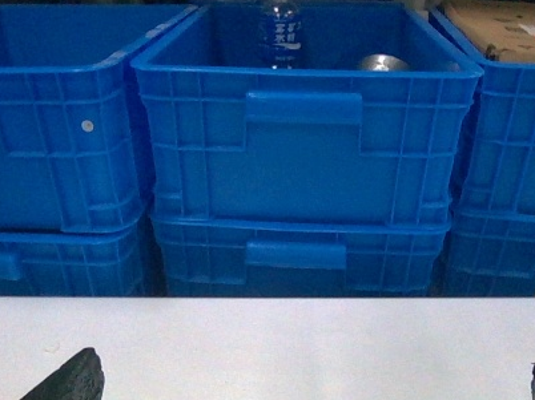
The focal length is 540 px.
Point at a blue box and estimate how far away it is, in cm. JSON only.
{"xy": [328, 141], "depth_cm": 49.8}
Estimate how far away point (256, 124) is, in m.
0.491
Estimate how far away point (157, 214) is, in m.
0.553
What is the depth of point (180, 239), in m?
0.563
